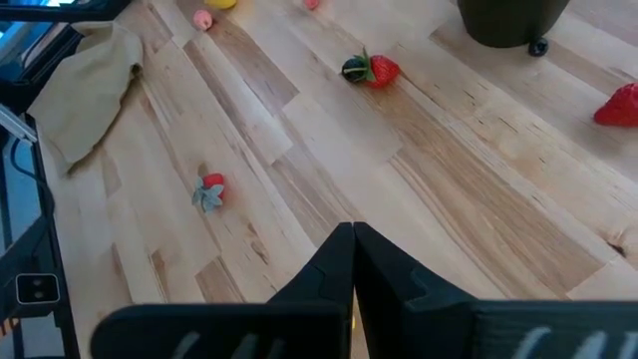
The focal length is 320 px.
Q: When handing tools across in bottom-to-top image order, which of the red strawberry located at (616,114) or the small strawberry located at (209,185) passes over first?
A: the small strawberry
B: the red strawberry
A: A
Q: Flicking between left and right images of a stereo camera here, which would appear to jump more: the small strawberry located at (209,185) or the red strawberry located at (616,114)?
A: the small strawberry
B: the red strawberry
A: B
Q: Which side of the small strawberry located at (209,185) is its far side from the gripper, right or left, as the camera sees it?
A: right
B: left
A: B
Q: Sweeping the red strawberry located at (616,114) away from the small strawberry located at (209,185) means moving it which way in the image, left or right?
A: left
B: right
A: B
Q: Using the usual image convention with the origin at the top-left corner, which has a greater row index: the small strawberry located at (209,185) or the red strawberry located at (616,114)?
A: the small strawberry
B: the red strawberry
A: A
